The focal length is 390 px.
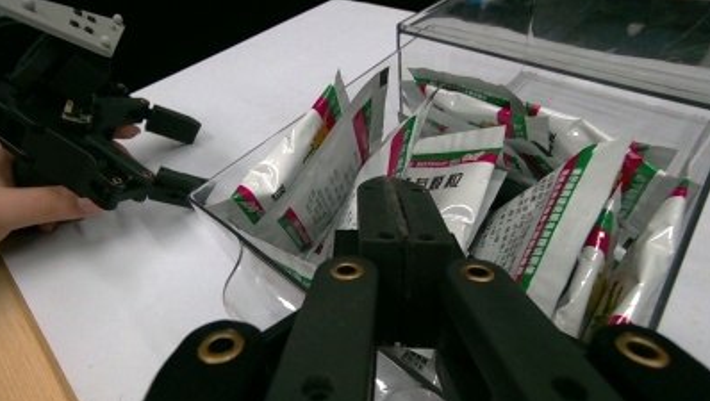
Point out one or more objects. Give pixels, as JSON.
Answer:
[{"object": "drawer", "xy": [248, 252]}]

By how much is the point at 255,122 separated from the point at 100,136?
0.449 ft

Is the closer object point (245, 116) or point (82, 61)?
point (82, 61)

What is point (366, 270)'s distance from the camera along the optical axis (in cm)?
7.3

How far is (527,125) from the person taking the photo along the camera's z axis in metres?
0.175

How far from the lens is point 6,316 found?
236 mm

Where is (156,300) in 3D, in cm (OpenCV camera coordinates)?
(-12.0, 6.0, 23.4)

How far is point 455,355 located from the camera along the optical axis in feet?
0.242

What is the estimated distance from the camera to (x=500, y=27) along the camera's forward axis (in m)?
0.289

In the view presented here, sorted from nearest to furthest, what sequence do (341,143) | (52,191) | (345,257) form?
(345,257)
(341,143)
(52,191)

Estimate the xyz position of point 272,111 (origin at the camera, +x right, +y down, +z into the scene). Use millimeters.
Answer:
(-80, -87, 377)

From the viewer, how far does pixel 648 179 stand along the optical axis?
0.516 ft

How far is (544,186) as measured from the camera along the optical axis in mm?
116

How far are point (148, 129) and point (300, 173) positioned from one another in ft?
0.751

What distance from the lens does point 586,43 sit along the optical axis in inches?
12.41

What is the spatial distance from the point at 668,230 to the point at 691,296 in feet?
0.460

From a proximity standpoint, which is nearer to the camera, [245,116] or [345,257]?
[345,257]

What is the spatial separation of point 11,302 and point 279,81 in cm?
29.4
